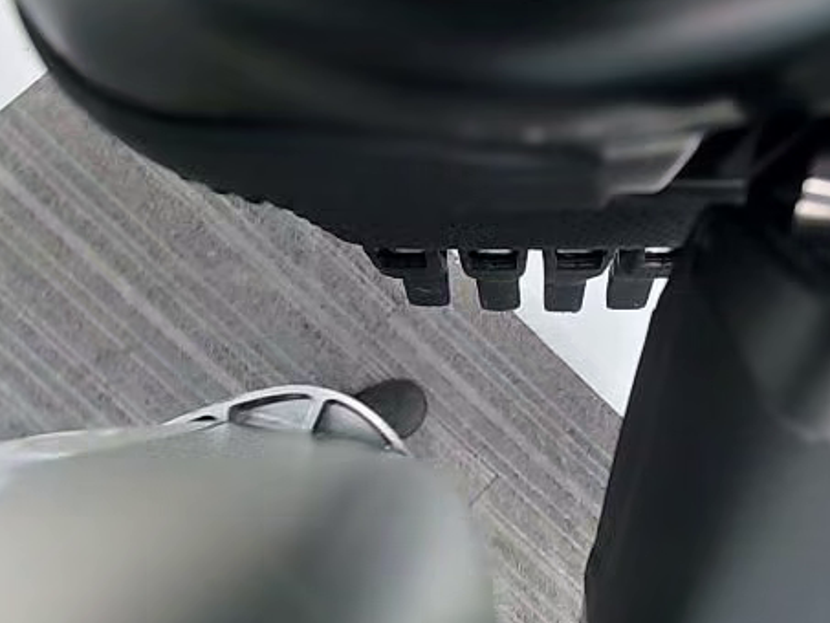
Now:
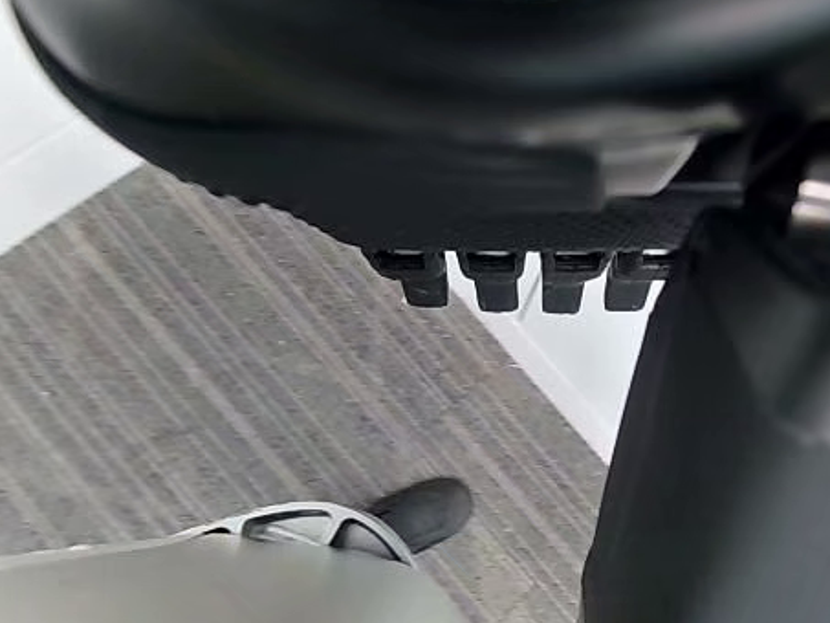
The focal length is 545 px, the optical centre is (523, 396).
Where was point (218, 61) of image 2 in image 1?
on the gripper
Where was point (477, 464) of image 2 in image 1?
[428, 364]
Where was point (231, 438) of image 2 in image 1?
[174, 354]
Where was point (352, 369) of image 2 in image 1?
[290, 276]
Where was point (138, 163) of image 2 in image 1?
[40, 75]
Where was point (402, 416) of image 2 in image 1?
[346, 321]
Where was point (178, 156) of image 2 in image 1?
on the gripper
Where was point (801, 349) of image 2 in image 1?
on the gripper
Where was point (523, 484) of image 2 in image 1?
[475, 380]
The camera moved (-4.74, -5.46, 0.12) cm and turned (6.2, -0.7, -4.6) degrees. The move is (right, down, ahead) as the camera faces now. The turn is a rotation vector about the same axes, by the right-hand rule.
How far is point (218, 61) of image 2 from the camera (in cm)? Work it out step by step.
In image 1: it moves with the camera, so can't triangulate
Estimated depth ≈ 4.7 cm
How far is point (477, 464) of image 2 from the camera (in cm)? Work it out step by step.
In image 1: (428, 364)
Lens distortion: small
Corrected for the turn = (428, 364) rotated by (-6.2, 0.7, 4.6) degrees = (435, 416)
Disparity in y = 416 - 464 = -48 px
Pixels from centre = 416 - 396 = 20 px
Depth = (focal length × move down - pixels from centre × move ahead) / disparity = (545 × (-5.46) - 20 × 0.12) / (-48) = (-2975.7 - 2.4) / (-48) = -2978.1 / (-48) = 62.0 cm
